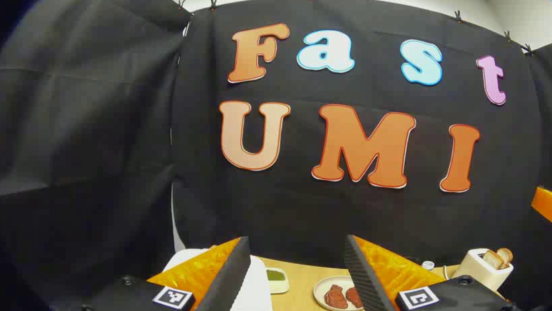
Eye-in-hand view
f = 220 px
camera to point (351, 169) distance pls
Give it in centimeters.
73.1
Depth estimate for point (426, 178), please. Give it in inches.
24.7
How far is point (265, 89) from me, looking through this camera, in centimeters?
86.7
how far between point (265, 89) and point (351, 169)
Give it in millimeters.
507
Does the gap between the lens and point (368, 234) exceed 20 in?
yes
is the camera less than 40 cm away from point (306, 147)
no
